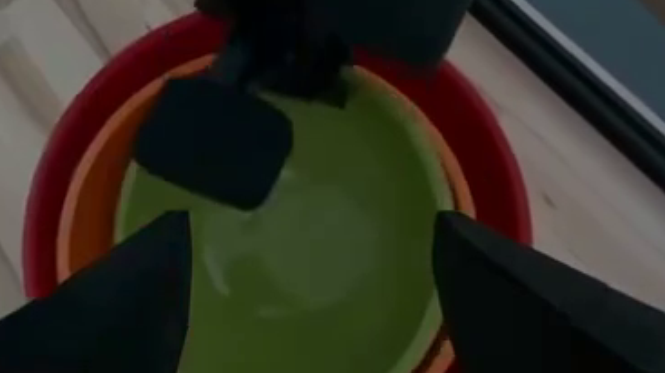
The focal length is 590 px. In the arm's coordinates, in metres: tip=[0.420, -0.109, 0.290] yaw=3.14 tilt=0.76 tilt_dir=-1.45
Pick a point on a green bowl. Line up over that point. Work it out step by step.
Green bowl: pixel (314, 323)
Where the gripper would land: (323, 334)
Error right in the image ≈ -0.005 m
Error up in the image ≈ 0.003 m
Image right, in the arm's axes = (cos(yaw), sin(yaw)) = (cos(3.14), sin(3.14)) = (-1.000, 0.002)
Image up, in the arm's axes = (-sin(yaw), cos(yaw)) = (-0.002, -1.000)
Move = error right × image right + error up × image up = -0.005 × (-1.000, 0.002) + 0.003 × (-0.002, -1.000) = (0.005, -0.003) m
Goal = tip + move = (0.420, -0.109) + (0.005, -0.003) = (0.425, -0.112) m
Length of the move = √(0.005² + (-0.003)²) = 0.006 m
Lined up before the move (within 0.02 m)? 0.006 < 0.02, so yes
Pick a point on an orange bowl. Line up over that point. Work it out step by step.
Orange bowl: pixel (96, 205)
Where the gripper would land: (323, 334)
Error right in the image ≈ -0.122 m
Error up in the image ≈ 0.063 m
Image right, in the arm's axes = (cos(yaw), sin(yaw)) = (cos(3.14), sin(3.14)) = (-1.000, 0.002)
Image up, in the arm's axes = (-sin(yaw), cos(yaw)) = (-0.002, -1.000)
Move = error right × image right + error up × image up = -0.122 × (-1.000, 0.002) + 0.063 × (-0.002, -1.000) = (0.122, -0.063) m
Goal = tip + move = (0.420, -0.109) + (0.122, -0.063) = (0.542, -0.172) m
Length of the move = √(0.122² + (-0.063)²) = 0.137 m
Lined up before the move (within 0.02 m)? 0.137 ≥ 0.02, so no
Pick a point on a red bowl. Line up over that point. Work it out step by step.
Red bowl: pixel (446, 96)
Where the gripper would land: (323, 334)
Error right in the image ≈ 0.076 m
Error up in the image ≈ 0.123 m
Image right, in the arm's axes = (cos(yaw), sin(yaw)) = (cos(3.14), sin(3.14)) = (-1.000, 0.002)
Image up, in the arm's axes = (-sin(yaw), cos(yaw)) = (-0.002, -1.000)
Move = error right × image right + error up × image up = 0.076 × (-1.000, 0.002) + 0.123 × (-0.002, -1.000) = (-0.076, -0.123) m
Goal = tip + move = (0.420, -0.109) + (-0.076, -0.123) = (0.344, -0.232) m
Length of the move = √((-0.076)² + (-0.123)²) = 0.145 m
Lined up before the move (within 0.02 m)? 0.145 ≥ 0.02, so no
